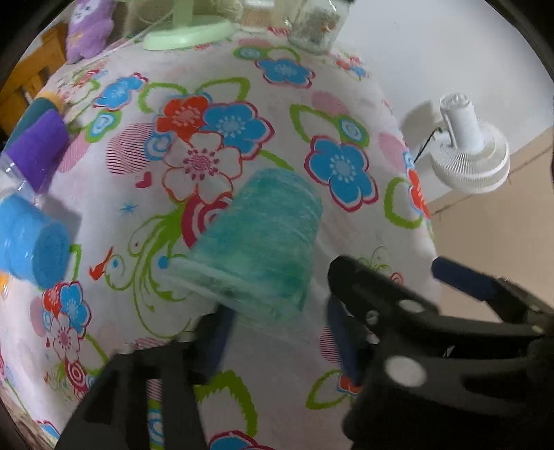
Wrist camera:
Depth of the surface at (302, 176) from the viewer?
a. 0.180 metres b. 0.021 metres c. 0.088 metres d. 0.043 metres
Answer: a
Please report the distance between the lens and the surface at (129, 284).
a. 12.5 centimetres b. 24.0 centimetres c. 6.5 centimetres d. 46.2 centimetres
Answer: a
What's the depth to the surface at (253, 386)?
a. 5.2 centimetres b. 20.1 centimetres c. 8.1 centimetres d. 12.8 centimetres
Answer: d
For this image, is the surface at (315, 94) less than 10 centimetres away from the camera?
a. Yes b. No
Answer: b
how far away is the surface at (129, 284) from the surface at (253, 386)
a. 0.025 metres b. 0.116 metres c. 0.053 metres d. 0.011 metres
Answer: b
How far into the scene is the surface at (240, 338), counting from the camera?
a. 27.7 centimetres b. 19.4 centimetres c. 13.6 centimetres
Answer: c
